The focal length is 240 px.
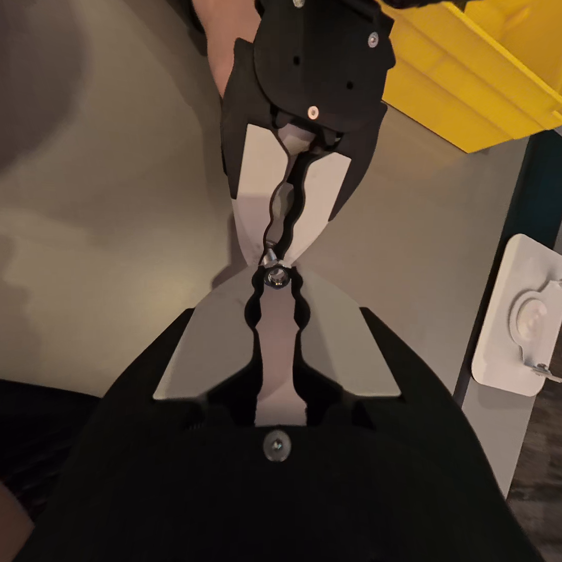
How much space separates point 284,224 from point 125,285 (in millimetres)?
157

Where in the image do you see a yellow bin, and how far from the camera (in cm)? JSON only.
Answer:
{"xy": [471, 76], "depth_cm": 21.0}

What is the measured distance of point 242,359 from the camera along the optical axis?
0.074 metres

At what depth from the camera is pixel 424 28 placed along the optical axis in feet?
0.612

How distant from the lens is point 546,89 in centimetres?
19.9

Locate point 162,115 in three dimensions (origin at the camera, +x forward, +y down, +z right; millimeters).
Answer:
(213, -150, -108)

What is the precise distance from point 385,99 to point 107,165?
0.297 meters

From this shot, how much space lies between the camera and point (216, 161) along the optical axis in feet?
0.750

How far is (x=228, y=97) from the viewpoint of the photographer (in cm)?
11.9

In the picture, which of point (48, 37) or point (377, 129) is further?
point (48, 37)

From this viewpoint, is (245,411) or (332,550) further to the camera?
(245,411)

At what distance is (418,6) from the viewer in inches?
3.08

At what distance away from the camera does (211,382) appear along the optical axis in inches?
2.64

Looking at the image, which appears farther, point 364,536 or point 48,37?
point 48,37

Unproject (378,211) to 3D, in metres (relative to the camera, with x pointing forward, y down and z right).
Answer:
(0.282, -0.083, 0.117)

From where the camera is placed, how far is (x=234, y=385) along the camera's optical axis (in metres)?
0.068

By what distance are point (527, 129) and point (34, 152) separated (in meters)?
0.459

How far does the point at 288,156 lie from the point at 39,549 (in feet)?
0.525
